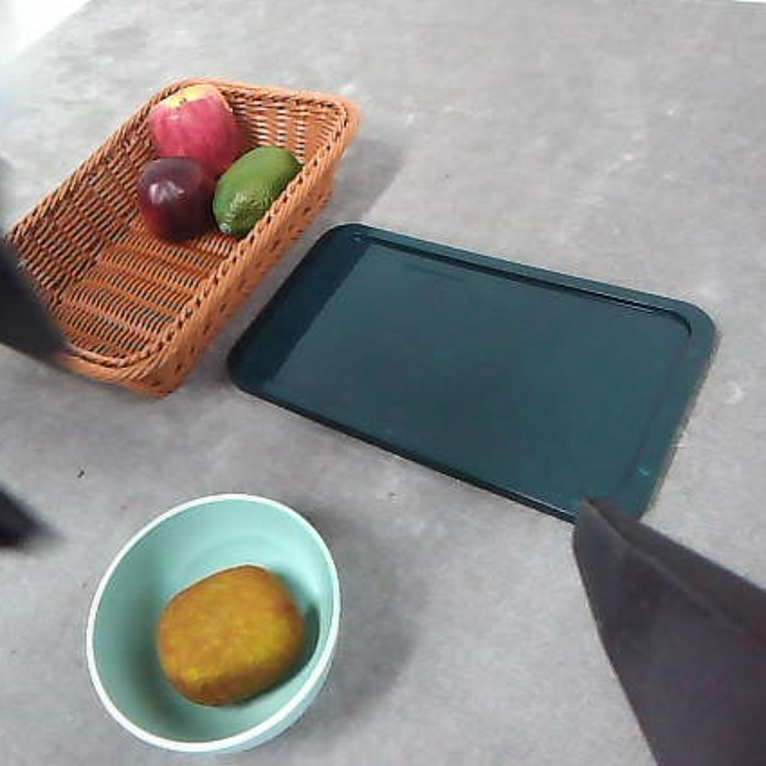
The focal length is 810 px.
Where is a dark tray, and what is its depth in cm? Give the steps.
Position in the image: (476, 359)
Opposite edges: (286, 279), (679, 432)
Span in the image = √((679 − 286)² + (432 − 279)²) = 422 px
Physical span ≈ 27.1 cm
Distance = focal length × physical span / span in the image = 810 × 27.1 / 422 = 52.0 cm
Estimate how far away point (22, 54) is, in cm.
94.2
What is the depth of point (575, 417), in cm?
46.0
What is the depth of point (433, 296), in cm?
54.5
